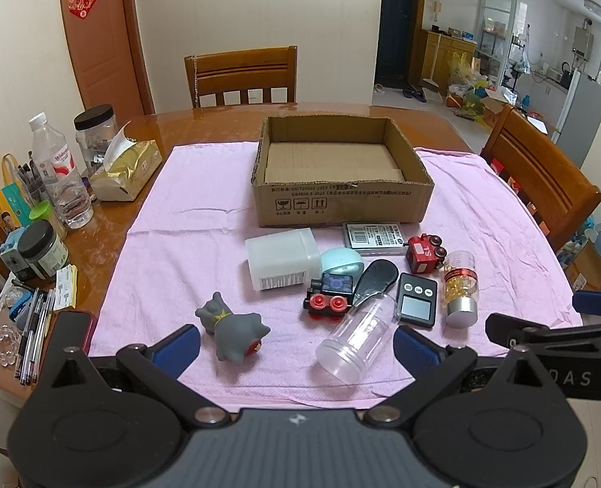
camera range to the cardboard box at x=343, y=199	389 mm
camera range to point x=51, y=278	338 mm
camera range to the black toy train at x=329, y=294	319 mm
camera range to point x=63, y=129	1030 mm
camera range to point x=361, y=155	546 mm
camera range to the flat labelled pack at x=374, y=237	400 mm
